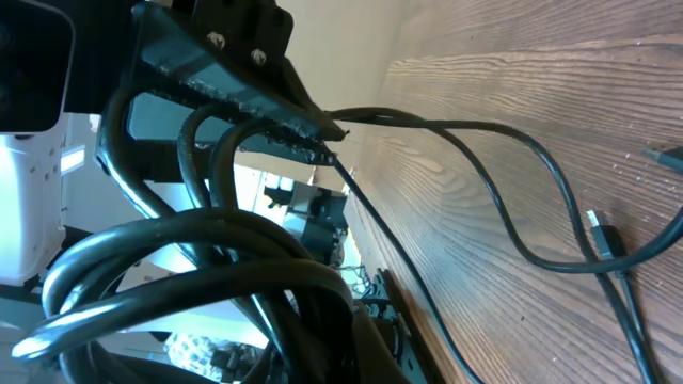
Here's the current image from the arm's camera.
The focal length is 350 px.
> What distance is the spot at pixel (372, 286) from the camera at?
Close to 57.5 cm.
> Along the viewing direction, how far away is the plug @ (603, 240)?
Maybe 24.5 cm.
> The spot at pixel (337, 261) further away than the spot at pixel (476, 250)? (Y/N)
Y.
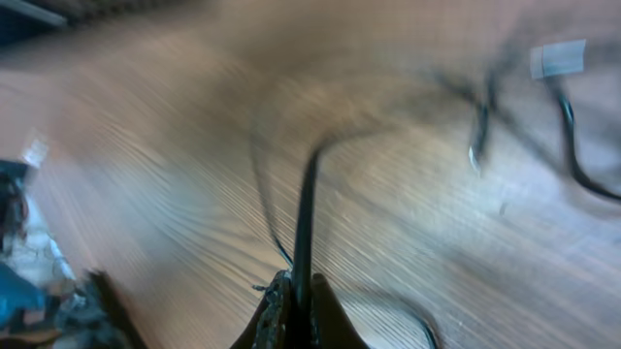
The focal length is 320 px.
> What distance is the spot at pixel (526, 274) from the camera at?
Close to 19.4 cm.
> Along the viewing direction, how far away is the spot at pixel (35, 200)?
Maybe 63.9 cm.
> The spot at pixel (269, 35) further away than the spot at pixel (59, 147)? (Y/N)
N.
